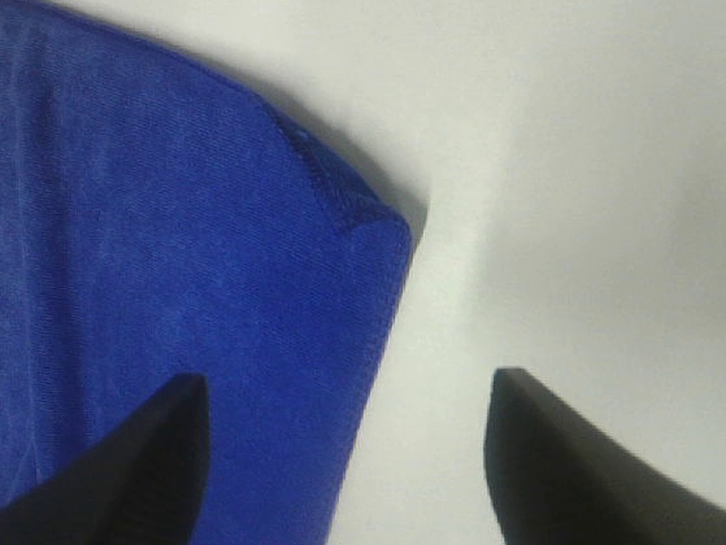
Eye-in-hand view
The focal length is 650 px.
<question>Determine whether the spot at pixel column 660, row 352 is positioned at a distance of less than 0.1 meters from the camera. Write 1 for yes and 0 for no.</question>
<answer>0</answer>
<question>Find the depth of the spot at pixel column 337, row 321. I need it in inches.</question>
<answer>8.0 inches</answer>
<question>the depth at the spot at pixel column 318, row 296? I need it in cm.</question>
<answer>20.5 centimeters</answer>
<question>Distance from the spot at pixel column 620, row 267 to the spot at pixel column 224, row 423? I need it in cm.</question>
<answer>14.2 centimeters</answer>
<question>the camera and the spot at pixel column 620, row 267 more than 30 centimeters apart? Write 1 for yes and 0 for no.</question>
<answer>0</answer>
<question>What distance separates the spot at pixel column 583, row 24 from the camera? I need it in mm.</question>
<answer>164 millimeters</answer>
